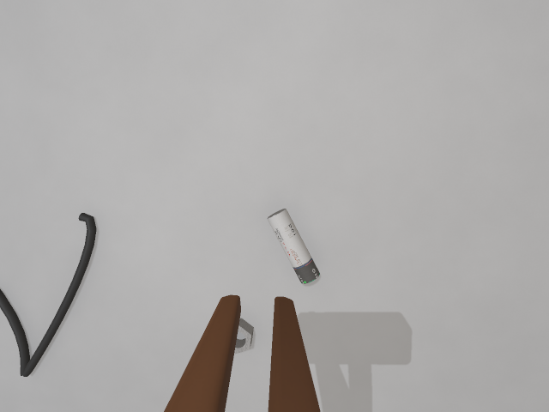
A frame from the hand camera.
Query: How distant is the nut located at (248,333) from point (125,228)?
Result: The 3D distance between point (125,228) and the nut located at (248,333) comes to 4.6 inches.
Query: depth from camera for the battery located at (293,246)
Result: From the lens, the battery located at (293,246) is about 7.6 inches away.
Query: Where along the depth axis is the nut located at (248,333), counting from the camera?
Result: The picture puts the nut located at (248,333) at a depth of 8.3 inches.
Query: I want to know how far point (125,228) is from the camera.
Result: In this image, the depth of point (125,228) is roughly 8.6 inches.
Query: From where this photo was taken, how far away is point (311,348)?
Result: In this image, the depth of point (311,348) is roughly 8.6 inches.
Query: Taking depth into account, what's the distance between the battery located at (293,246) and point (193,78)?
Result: distance from the battery located at (293,246) to point (193,78) is roughly 5.1 inches
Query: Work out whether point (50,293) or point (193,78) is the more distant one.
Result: Of point (50,293) and point (193,78), the camera is farther from point (50,293).
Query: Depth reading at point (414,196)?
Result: The picture puts point (414,196) at a depth of 7.7 inches.
